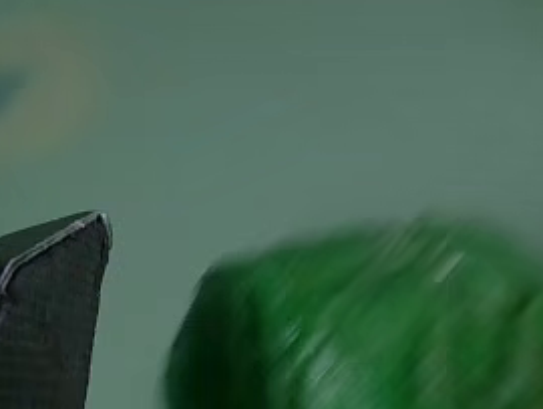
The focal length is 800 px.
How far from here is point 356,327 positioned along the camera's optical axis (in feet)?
0.351

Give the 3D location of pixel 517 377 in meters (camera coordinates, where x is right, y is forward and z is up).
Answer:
(0.033, 0.106, -0.023)

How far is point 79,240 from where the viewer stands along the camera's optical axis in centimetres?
9.1

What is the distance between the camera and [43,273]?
0.080m

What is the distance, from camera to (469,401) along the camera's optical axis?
0.339ft

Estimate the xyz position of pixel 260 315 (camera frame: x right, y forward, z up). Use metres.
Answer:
(-0.001, 0.109, -0.015)

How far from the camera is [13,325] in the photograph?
0.072 metres

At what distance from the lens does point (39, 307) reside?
7.9 centimetres

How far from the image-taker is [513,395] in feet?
0.344

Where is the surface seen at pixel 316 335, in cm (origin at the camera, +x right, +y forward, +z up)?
(0.6, 10.6, -1.7)

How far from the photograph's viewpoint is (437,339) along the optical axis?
107 mm

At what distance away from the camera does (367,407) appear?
0.102 m
